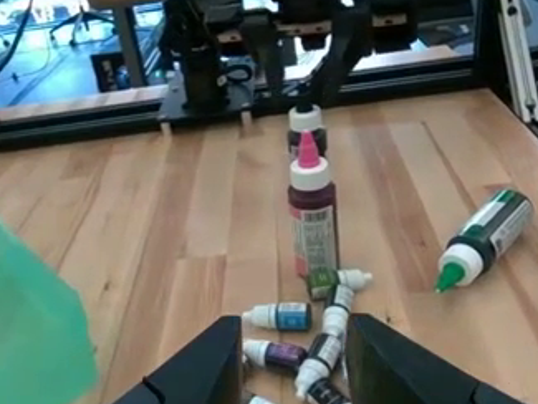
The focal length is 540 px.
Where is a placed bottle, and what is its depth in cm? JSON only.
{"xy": [494, 227], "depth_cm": 38.9}
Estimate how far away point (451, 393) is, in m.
0.07
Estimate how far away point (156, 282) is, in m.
0.45
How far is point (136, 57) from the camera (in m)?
1.87
